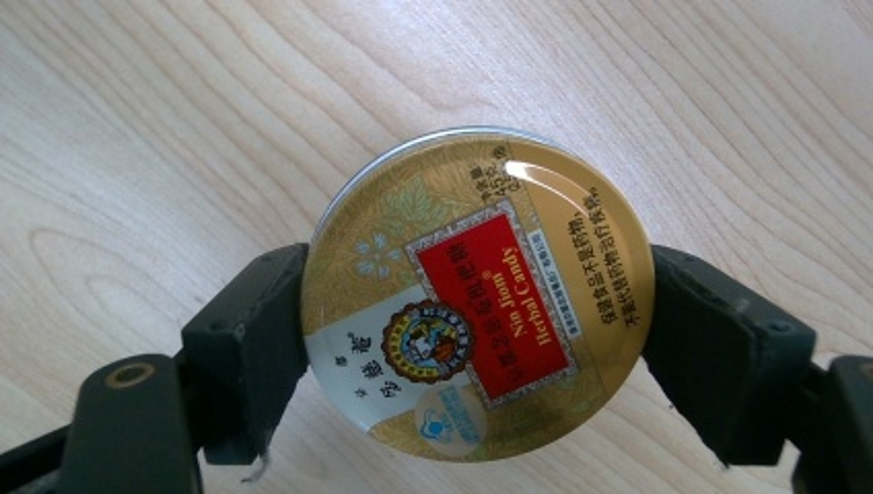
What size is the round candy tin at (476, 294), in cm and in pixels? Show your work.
True span: about 6.0 cm
Opposite edges: (303, 294), (653, 294)
Span in the image = 653 - 303 = 350 px
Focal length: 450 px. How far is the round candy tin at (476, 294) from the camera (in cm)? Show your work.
Depth = focal length * true span / span in the image = 450 * 6.0 / 350 = 7.7 cm
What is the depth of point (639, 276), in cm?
7.6
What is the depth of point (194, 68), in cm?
13.5
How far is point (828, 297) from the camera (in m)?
0.158
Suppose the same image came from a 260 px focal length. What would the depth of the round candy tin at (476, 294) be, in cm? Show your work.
Depth = focal length * true span / span in the image = 260 * 6.0 / 350 = 4.5 cm
